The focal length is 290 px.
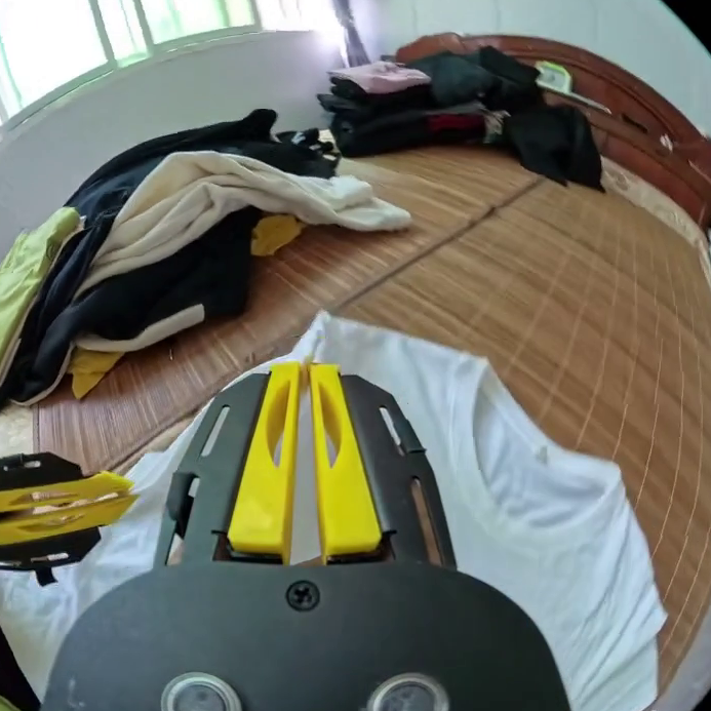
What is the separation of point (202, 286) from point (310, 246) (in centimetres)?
19.7

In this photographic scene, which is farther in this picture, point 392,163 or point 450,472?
point 392,163

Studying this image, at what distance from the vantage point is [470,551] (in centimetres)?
20.0

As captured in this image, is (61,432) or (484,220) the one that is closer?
(61,432)

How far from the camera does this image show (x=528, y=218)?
54.9cm

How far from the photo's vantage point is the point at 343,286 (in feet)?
1.291

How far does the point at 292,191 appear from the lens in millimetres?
408

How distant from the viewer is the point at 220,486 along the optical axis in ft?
0.206

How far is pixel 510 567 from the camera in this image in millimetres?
188

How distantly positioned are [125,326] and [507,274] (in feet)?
1.866

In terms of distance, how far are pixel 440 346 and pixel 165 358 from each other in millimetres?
347

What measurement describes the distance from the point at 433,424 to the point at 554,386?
0.553 ft

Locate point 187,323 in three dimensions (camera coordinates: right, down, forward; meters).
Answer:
(-0.219, -0.046, 0.332)

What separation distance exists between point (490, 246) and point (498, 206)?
0.635 ft

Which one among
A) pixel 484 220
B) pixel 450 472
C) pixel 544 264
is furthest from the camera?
pixel 484 220

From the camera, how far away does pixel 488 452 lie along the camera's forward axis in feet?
0.829

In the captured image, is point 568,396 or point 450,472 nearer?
point 450,472

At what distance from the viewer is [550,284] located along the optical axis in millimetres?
410

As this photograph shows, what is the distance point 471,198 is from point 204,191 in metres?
0.535

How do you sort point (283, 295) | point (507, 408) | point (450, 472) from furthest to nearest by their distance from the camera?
point (283, 295) > point (507, 408) > point (450, 472)

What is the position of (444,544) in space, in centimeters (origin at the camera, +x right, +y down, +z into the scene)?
(2.3, 4.5, 5.9)

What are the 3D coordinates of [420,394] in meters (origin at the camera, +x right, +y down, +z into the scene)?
(0.066, 0.038, 0.285)

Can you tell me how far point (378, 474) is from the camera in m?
0.073
